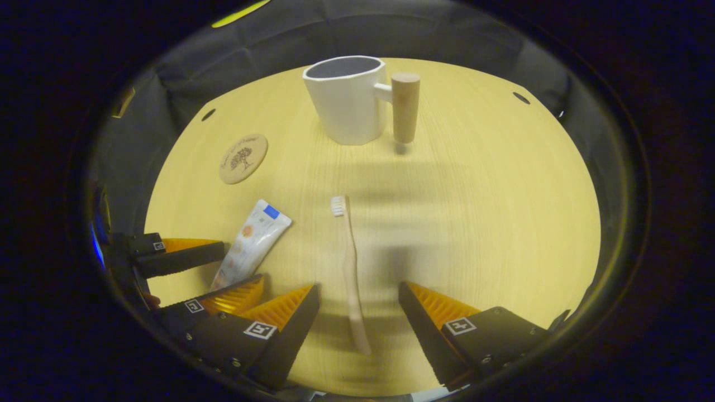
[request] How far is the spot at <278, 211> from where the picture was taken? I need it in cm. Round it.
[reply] The camera is 17 cm from the spot at <278, 211>.
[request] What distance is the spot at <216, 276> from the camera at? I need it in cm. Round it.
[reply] About 16 cm.
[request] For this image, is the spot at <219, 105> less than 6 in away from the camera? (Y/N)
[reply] N
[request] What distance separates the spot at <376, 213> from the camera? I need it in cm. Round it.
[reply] The camera is 17 cm from the spot at <376, 213>.
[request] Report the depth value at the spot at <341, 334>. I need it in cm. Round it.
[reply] Approximately 14 cm.
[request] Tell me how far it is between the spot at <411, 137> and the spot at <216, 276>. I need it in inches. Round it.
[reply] Best guess: 11 in.
